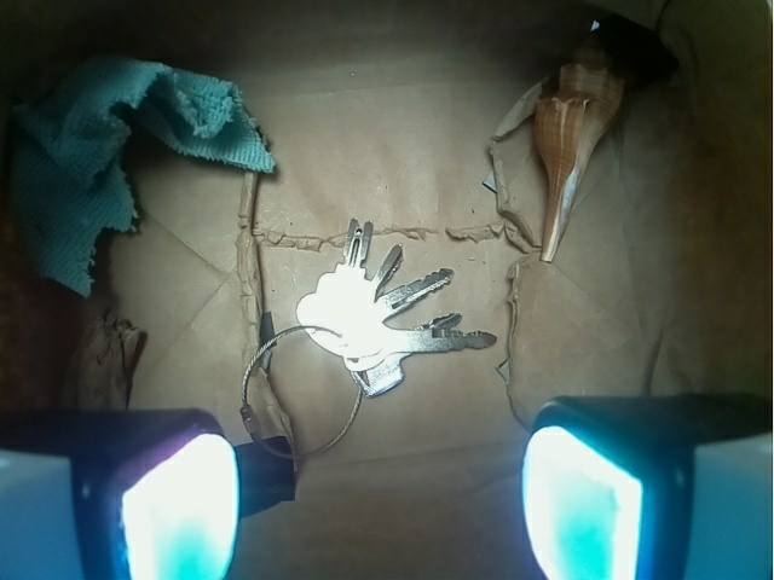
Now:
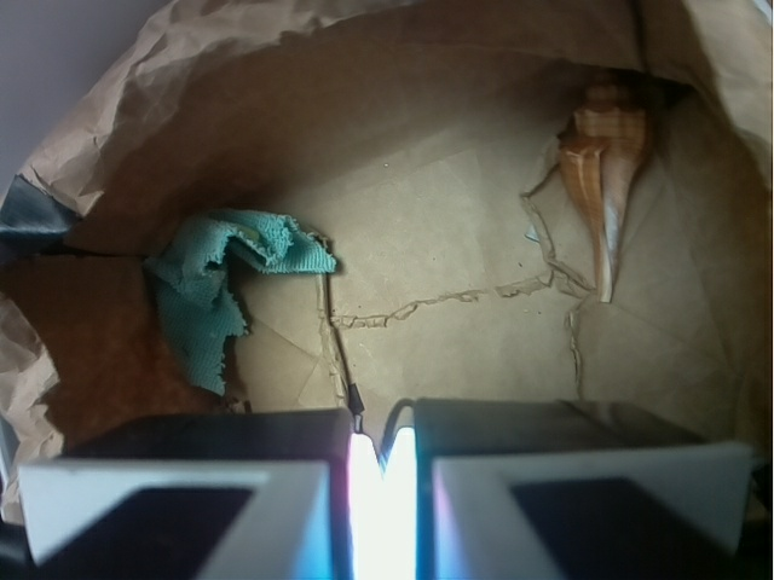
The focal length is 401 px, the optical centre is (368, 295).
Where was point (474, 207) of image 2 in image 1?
[438, 142]
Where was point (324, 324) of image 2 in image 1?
[245, 234]
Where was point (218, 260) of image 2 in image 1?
[133, 102]
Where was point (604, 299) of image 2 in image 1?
[546, 258]
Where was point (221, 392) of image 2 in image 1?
[86, 292]
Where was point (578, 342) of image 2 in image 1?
[516, 297]
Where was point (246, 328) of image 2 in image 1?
[134, 222]
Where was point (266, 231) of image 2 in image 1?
[201, 95]
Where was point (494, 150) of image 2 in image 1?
[467, 91]
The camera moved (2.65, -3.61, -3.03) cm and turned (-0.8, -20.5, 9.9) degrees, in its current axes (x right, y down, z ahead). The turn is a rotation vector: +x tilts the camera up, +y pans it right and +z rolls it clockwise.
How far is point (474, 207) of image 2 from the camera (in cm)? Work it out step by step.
In image 1: (438, 142)
Lens distortion: small
Corrected for the turn = (438, 142) rotated by (0.8, 20.5, -9.9) degrees = (569, 91)
Disparity in y = 91 − 207 = -116 px
Pixels from centre = 91 − 295 = -204 px
Depth = (focal length × move down − pixels from centre × move ahead) / disparity = (401 × (-3.61) − (-204) × (-3.03)) / (-116) = (-1447.61 − 618.12) / (-116) = -2065.73 / (-116) = 17.8 cm
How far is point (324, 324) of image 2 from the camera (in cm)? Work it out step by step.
In image 1: (245, 234)
Lens distortion: small
Corrected for the turn = (245, 234) rotated by (0.8, 20.5, -9.9) degrees = (383, 240)
Disparity in y = 240 − 324 = -84 px
Pixels from centre = 240 − 295 = -55 px
Depth = (focal length × move down − pixels from centre × move ahead) / disparity = (401 × (-3.61) − (-55) × (-3.03)) / (-84) = (-1447.61 − 166.65) / (-84) = -1614.26 / (-84) = 19.2 cm
